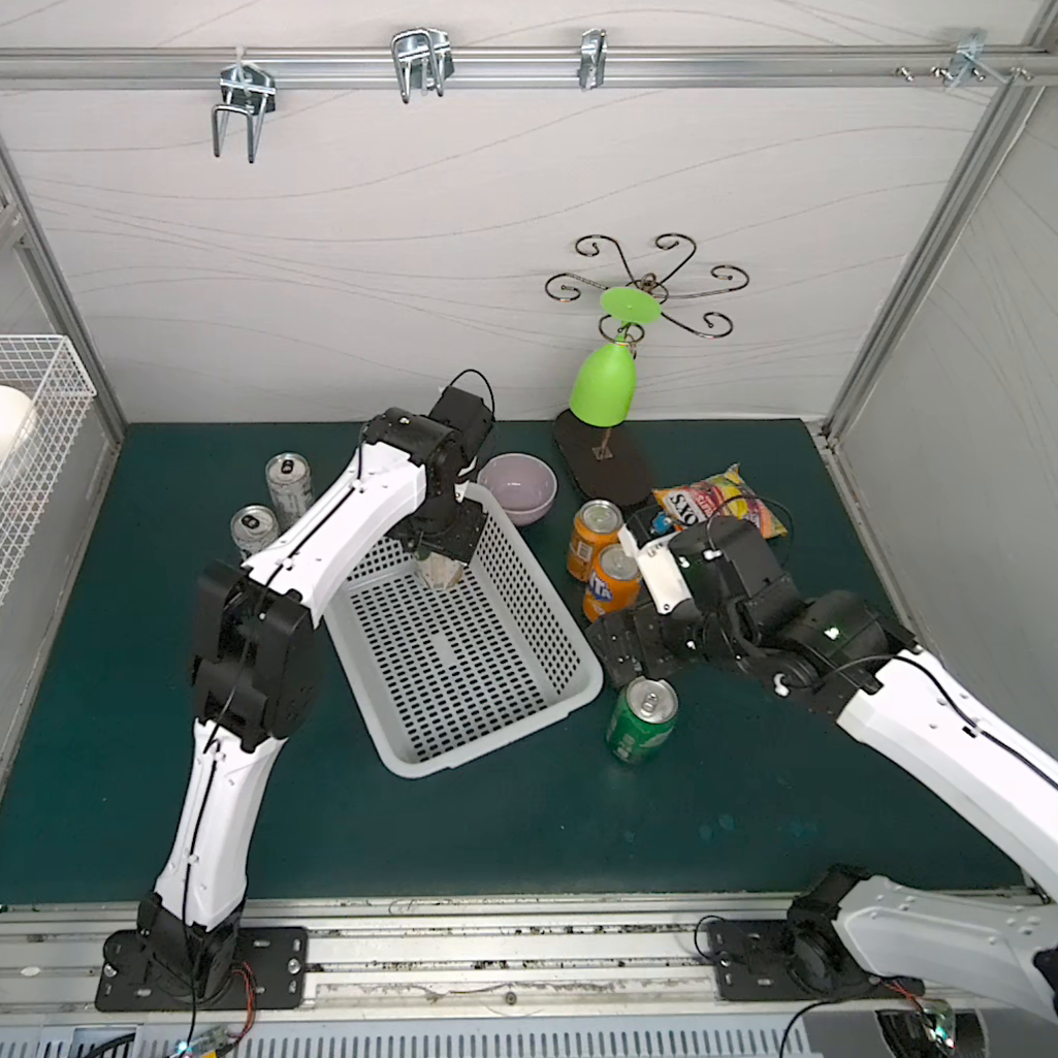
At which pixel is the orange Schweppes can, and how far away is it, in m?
(610, 589), 0.938 m
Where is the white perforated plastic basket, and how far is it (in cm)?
(454, 662), 96.7 cm
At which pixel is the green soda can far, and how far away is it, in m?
(643, 717), 0.812 m
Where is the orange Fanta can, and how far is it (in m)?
(597, 522), 0.990 m
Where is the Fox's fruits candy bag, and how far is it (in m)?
(728, 494), 1.117 m
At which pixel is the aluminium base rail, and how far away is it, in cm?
(539, 959), 76.8 cm
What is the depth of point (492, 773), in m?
0.79
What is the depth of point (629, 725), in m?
0.82
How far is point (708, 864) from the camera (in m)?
0.83
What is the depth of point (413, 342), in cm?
114.5
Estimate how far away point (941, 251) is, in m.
1.01
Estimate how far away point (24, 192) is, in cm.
94.7
